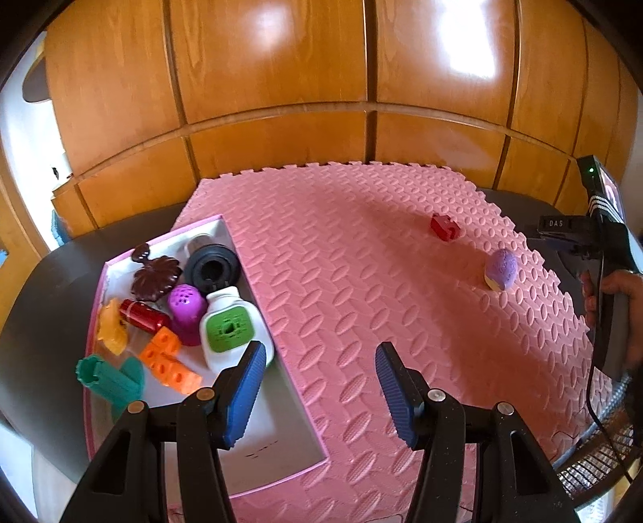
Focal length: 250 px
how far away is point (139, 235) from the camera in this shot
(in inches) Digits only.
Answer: 15.2
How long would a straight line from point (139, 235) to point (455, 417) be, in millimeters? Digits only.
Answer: 532
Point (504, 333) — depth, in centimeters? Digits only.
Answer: 19.9
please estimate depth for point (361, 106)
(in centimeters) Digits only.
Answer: 39.4
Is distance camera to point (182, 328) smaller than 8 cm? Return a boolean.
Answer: false
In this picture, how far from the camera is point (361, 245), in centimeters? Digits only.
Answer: 29.3
